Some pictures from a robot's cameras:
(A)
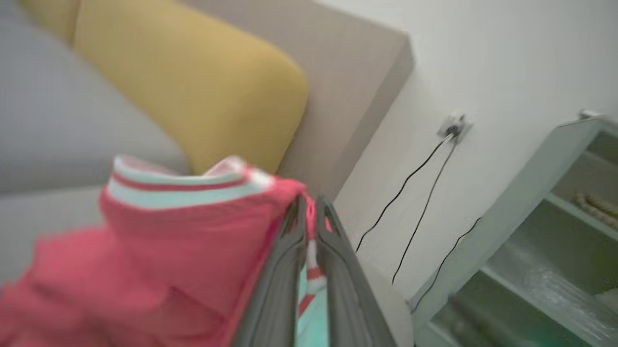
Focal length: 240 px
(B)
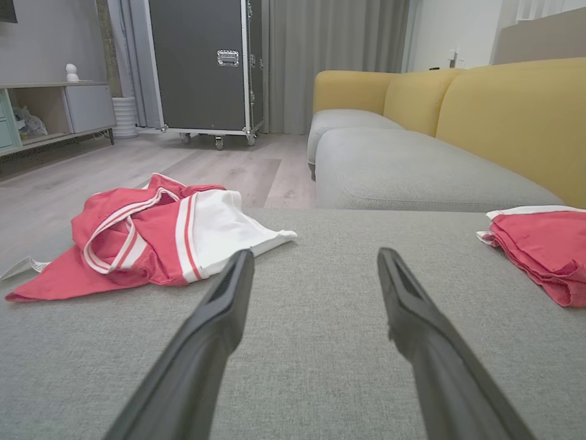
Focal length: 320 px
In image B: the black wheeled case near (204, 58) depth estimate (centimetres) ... 247.4
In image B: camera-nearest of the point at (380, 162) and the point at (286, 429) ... point at (286, 429)
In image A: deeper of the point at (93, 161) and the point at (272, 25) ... point at (272, 25)
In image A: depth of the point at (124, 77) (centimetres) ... 66.8
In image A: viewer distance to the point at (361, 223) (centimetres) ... 103.5
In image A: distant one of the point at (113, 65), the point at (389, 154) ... point at (389, 154)
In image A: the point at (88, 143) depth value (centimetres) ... 46.9
